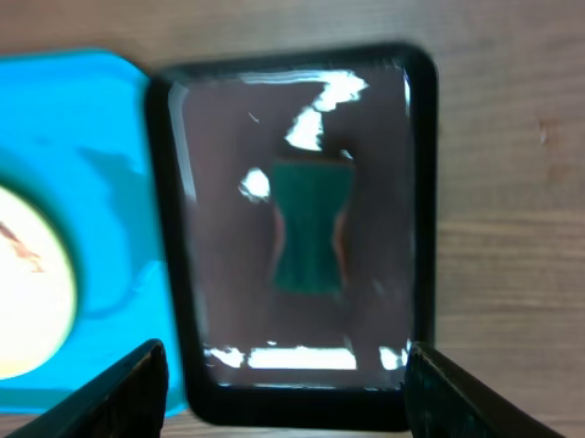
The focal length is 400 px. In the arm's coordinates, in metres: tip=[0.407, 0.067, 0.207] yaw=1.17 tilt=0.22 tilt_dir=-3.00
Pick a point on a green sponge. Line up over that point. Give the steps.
Green sponge: at (310, 183)
Spot straight below the gripper: (318, 199)
Offset right in the picture ≈ -0.006 m
Offset up in the picture ≈ 0.012 m
Picture right, in the arm's axes = (cos(yaw), sin(yaw)) = (cos(1.17), sin(1.17)) = (0.390, 0.921)
Picture up, in the arm's axes = (-sin(yaw), cos(yaw)) = (-0.921, 0.390)
Move = offset right * picture right + offset up * picture up = -0.006 * (0.390, 0.921) + 0.012 * (-0.921, 0.390) = (-0.013, -0.001) m
New position = tip + move = (0.407, 0.067) + (-0.013, -0.001) = (0.394, 0.066) m
Distance to move = sqrt((-0.013)^2 + (-0.001)^2) = 0.013 m
Lined up to begin with (within 0.02 m)? 0.013 < 0.02, so yes
